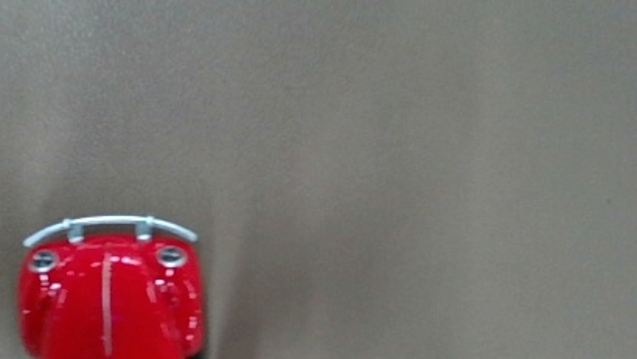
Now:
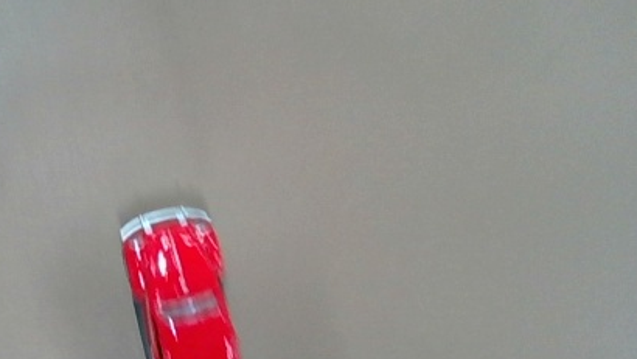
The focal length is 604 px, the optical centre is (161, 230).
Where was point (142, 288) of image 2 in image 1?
moved
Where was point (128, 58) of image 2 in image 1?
out of view
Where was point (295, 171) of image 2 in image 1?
[472, 281]
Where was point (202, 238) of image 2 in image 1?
moved
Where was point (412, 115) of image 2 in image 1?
out of view
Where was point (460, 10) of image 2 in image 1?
out of view
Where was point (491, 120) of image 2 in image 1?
out of view
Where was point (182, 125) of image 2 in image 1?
[300, 137]
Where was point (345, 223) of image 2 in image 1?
out of view
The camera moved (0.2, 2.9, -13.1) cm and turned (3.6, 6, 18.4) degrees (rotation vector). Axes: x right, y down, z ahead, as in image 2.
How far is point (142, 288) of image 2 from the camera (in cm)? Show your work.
Match in image 1: it moved, so can't triangulate
Depth ≈ 27.5 cm
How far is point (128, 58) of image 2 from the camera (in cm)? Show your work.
Match in image 1: out of view, so can't triangulate
Depth ≈ 28.3 cm
